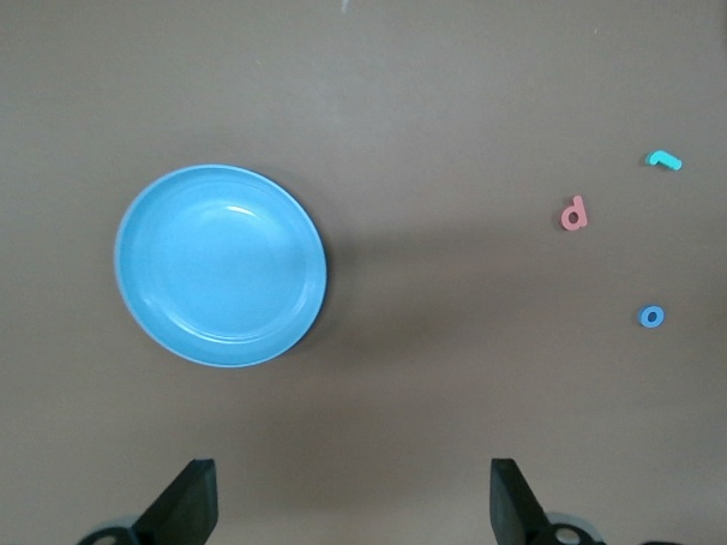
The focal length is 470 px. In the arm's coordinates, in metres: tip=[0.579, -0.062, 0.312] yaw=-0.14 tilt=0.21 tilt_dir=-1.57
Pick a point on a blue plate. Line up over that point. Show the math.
Blue plate: at (221, 263)
Spot straight below the gripper: (363, 261)
Gap right in the image ≈ -0.141 m
Gap up in the image ≈ 0.003 m
Image right, in the arm's axes = (cos(yaw), sin(yaw)) = (cos(-0.14), sin(-0.14)) = (0.990, -0.140)
Image up, in the arm's axes = (-sin(yaw), cos(yaw)) = (0.140, 0.990)
Move = gap right × image right + gap up × image up = -0.141 × (0.990, -0.140) + 0.003 × (0.140, 0.990) = (-0.139, 0.023) m
New position = tip + move = (0.579, -0.062) + (-0.139, 0.023) = (0.440, -0.039) m
Length of the move = √((-0.139)² + 0.023²) = 0.141 m
Lined up before the move (within 0.02 m)? 0.141 ≥ 0.02, so no
